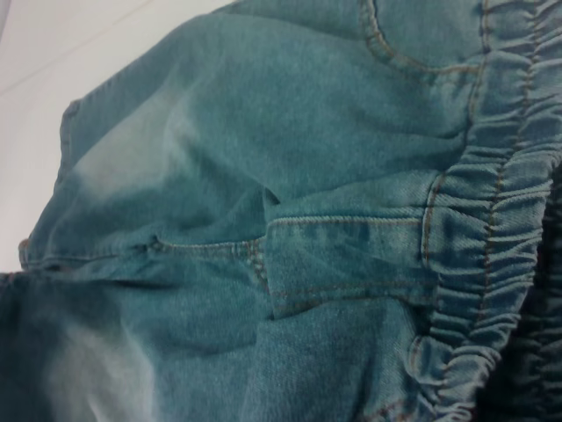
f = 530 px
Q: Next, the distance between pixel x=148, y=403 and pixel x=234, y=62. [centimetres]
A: 22.3 cm.
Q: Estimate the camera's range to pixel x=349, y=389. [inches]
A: 9.2 in.
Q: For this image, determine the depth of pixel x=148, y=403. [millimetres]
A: 337 mm.
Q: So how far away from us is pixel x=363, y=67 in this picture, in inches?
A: 10.8 in.
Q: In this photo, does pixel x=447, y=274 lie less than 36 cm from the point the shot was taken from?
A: Yes.
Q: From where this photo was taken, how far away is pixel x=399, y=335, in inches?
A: 8.8 in.
